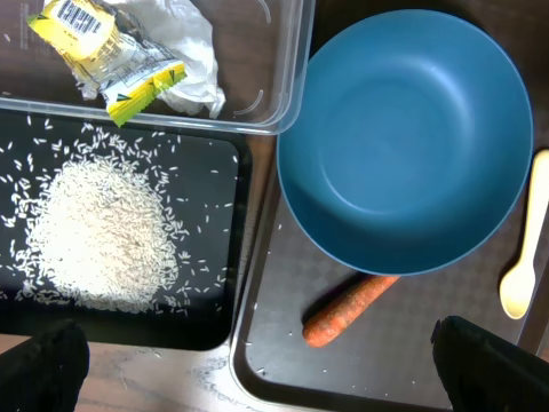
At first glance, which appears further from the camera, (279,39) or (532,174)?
(532,174)

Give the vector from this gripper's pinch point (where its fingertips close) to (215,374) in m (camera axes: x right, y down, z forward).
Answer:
(-0.053, 0.132, 0.267)

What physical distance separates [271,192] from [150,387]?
0.226 metres

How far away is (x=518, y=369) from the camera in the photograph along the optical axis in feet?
0.214

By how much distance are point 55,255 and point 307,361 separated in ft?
0.841

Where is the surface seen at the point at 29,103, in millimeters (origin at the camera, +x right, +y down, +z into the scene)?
(-155, -65, 226)

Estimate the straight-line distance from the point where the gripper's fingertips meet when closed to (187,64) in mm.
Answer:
238

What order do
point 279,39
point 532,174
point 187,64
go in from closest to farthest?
1. point 187,64
2. point 279,39
3. point 532,174

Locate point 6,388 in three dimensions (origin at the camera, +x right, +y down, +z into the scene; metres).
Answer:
(-0.051, 0.035, 0.068)

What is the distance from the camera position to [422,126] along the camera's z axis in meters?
0.335

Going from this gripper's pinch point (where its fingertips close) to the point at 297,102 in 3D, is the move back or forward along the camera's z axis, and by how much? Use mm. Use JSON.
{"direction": "forward", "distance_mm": 131}

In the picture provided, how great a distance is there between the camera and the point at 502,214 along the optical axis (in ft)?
1.007

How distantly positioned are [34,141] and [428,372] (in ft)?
1.413

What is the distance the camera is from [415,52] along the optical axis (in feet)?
0.999

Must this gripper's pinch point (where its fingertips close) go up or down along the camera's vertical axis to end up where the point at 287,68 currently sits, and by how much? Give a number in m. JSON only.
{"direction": "up", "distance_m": 0.123}

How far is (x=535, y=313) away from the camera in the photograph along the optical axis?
0.378 m

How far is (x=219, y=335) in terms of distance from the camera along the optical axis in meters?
0.340

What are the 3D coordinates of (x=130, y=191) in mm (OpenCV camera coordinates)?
(-126, -13, 319)

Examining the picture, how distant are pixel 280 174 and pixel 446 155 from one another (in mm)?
163

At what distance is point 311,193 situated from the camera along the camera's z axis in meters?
0.320

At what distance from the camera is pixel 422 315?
370mm

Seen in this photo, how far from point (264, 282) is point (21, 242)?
0.221 m

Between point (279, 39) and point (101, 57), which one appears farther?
point (279, 39)

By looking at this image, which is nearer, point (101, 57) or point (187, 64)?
point (101, 57)

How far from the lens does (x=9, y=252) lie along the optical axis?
12.51 inches

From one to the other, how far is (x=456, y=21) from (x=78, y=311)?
15.76 inches

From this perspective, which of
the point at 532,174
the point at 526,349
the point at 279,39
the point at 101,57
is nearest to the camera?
the point at 101,57
